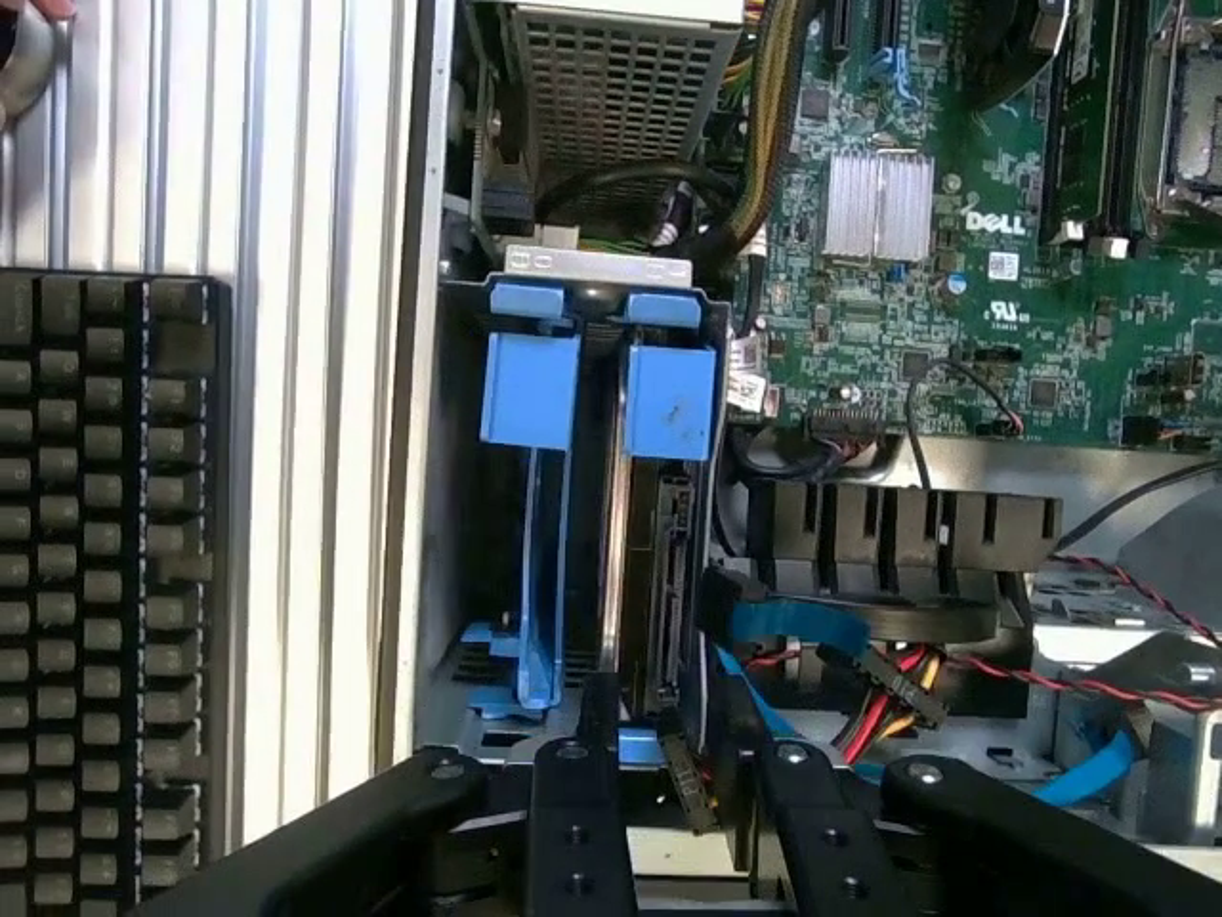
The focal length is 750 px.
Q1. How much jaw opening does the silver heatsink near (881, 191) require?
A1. 45 mm

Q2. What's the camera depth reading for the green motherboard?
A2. 327 mm

